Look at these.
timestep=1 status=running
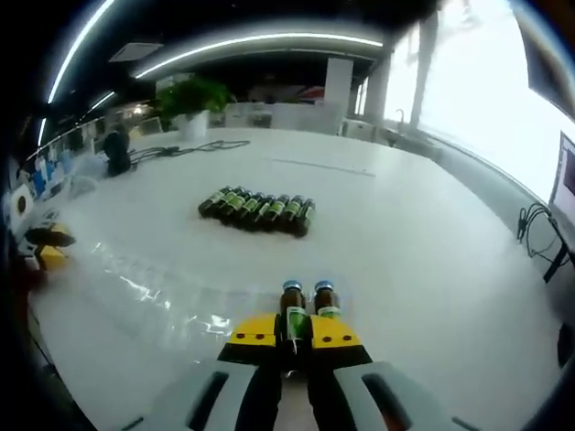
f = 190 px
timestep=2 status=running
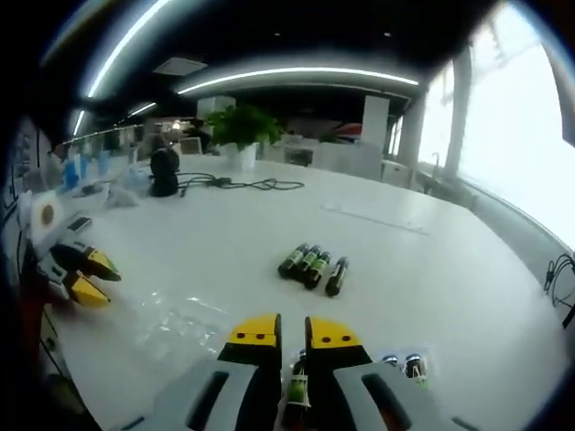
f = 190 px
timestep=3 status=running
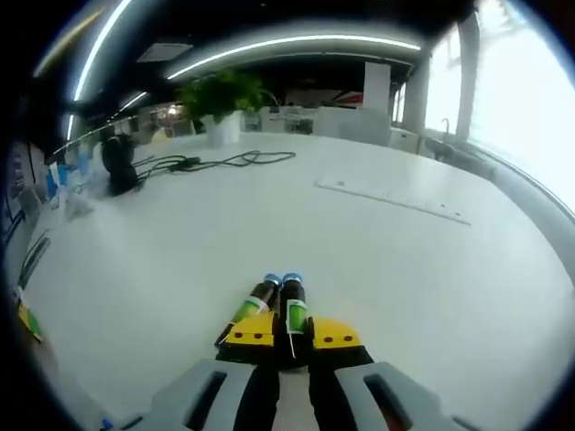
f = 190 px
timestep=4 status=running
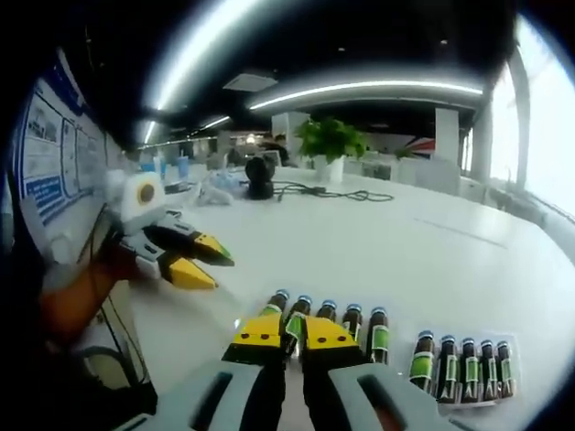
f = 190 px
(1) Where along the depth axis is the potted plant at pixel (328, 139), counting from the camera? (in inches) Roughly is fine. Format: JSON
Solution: {"result_in": 31}
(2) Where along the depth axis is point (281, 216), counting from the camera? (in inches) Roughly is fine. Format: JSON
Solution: {"result_in": 18}
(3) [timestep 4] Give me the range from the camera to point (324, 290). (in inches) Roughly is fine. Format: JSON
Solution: {"result_in": 8}
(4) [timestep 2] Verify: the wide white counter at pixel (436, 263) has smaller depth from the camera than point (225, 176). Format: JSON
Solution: {"result": true}
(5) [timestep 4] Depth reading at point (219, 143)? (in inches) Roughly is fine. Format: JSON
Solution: {"result_in": 217}
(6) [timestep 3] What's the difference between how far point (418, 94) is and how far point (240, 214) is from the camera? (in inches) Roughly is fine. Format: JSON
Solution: {"result_in": 102}
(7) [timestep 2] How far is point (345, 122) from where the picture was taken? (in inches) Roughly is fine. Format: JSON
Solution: {"result_in": 171}
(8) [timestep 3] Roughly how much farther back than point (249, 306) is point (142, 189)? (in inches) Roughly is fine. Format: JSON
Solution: {"result_in": 9}
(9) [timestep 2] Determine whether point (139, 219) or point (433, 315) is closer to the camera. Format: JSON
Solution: {"result": "point (433, 315)"}
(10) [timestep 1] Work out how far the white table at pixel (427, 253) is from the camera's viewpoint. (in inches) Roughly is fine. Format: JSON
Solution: {"result_in": 8}
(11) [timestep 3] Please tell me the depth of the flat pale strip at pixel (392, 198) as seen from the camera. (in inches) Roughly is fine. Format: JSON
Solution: {"result_in": 12}
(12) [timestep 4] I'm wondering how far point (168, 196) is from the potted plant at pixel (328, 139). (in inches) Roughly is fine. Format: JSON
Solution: {"result_in": 29}
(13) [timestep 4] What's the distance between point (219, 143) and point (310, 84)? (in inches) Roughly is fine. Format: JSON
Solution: {"result_in": 128}
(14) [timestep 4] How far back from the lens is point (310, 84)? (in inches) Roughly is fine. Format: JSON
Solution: {"result_in": 151}
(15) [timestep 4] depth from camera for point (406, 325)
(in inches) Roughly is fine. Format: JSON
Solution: {"result_in": 6}
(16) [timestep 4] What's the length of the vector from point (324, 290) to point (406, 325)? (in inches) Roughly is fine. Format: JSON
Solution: {"result_in": 4}
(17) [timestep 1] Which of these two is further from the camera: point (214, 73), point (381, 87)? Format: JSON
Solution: {"result": "point (214, 73)"}
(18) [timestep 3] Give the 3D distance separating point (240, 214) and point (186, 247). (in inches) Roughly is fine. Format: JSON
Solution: {"result_in": 3}
